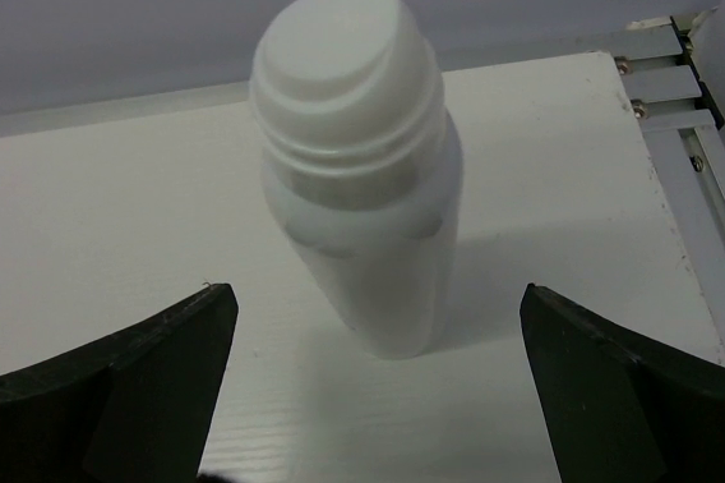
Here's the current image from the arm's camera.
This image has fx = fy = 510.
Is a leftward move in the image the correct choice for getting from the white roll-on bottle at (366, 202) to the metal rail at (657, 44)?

No

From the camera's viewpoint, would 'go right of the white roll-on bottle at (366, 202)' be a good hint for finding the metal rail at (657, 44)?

Yes

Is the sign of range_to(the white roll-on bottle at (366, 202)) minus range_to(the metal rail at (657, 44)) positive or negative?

Negative

